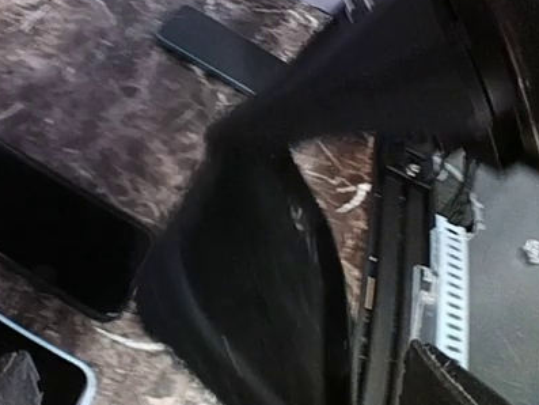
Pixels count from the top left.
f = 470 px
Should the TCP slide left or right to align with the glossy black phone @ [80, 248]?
left
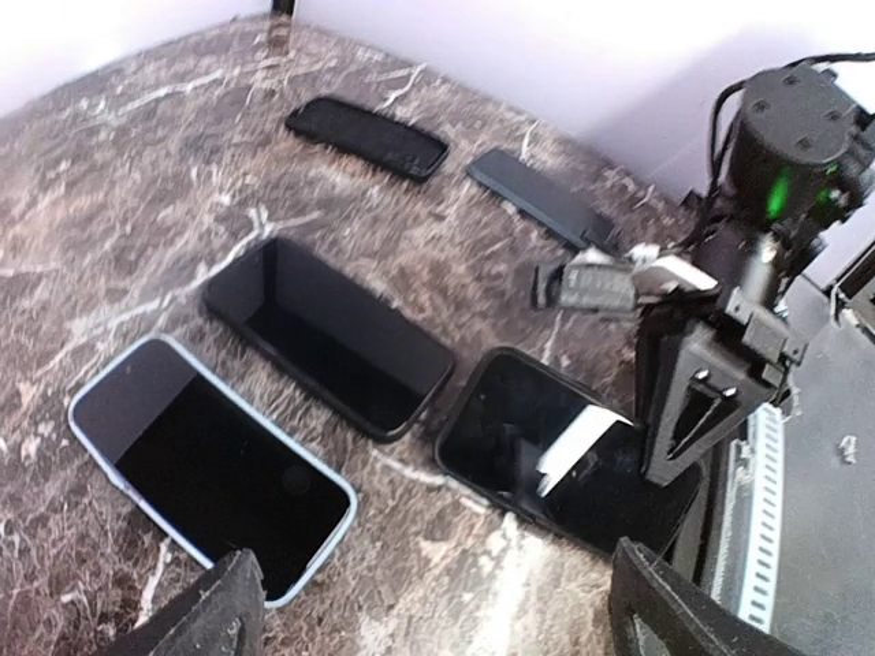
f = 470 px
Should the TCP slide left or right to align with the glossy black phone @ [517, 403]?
right
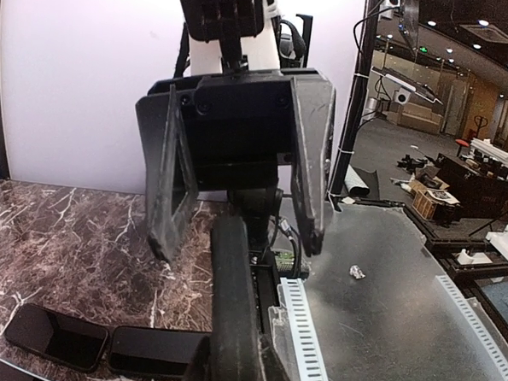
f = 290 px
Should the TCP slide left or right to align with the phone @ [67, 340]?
left
